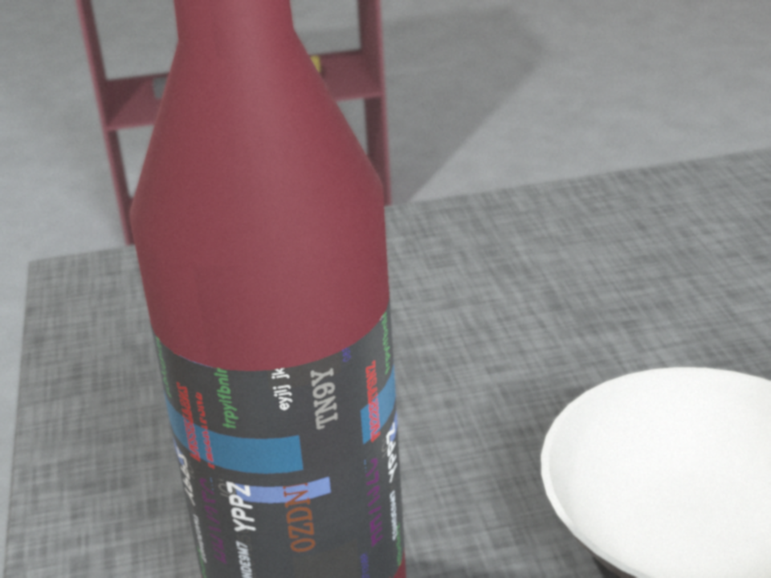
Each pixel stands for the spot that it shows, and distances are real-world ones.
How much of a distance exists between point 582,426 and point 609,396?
2.0 centimetres

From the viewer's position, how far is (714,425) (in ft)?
1.652

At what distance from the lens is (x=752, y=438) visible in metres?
0.496

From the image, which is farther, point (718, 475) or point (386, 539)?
point (718, 475)

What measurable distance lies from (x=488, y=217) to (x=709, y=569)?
29.9cm

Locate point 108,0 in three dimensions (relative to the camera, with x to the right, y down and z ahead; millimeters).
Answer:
(-826, -860, 3390)

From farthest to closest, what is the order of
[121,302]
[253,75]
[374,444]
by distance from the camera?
[121,302] → [374,444] → [253,75]

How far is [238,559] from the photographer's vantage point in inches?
14.83

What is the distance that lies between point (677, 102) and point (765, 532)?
224.5 centimetres

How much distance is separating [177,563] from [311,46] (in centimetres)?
263.6

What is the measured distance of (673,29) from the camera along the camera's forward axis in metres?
2.962

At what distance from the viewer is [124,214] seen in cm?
209.8

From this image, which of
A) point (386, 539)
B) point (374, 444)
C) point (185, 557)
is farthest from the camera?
point (185, 557)

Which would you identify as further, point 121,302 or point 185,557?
point 121,302

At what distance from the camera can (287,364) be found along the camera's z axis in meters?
0.330

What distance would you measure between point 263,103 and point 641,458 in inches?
10.73

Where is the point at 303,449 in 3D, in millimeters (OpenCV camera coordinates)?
(-25, 49, 348)

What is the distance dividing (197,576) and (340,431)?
0.490 ft

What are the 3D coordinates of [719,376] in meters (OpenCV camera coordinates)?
(0.147, 0.039, 0.503)

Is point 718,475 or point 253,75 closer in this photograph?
point 253,75

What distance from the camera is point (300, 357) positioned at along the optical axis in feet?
1.081

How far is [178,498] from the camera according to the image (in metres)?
0.504

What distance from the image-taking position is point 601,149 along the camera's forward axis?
240.8cm
